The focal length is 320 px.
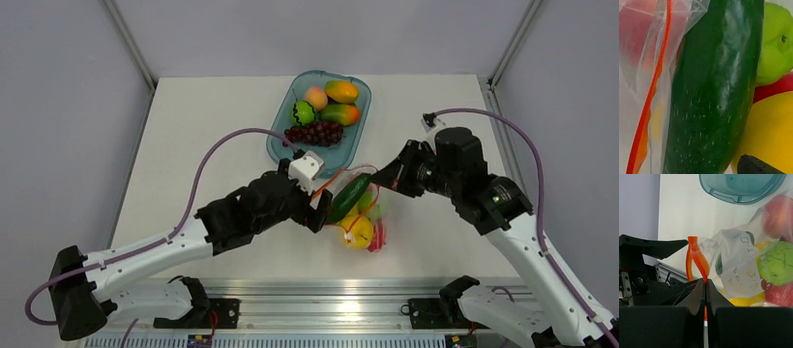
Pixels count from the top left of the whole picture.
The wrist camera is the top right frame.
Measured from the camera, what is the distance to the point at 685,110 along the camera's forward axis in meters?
0.183

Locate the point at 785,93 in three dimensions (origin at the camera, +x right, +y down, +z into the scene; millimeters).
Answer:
(52, 5, 226)

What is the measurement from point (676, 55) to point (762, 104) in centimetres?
7.2

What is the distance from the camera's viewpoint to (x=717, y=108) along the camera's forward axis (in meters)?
0.179

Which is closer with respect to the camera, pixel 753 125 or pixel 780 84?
pixel 753 125

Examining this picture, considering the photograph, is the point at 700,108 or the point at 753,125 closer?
the point at 700,108

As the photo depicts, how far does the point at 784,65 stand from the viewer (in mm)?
247

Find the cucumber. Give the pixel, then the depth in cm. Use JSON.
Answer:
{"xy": [714, 79], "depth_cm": 17.6}

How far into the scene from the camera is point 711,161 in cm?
18.9

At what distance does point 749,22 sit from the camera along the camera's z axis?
17.7 centimetres

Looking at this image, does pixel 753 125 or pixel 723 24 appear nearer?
pixel 723 24

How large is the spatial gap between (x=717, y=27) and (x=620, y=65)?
20.3 cm

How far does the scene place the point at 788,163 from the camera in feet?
0.651

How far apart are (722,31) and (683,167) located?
82 millimetres

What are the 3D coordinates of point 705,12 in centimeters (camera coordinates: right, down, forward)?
(-0.1, -3.9, 17.8)

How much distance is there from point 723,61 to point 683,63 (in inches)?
0.90

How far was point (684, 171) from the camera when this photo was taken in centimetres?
19.2

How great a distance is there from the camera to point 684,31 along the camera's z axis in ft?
0.601
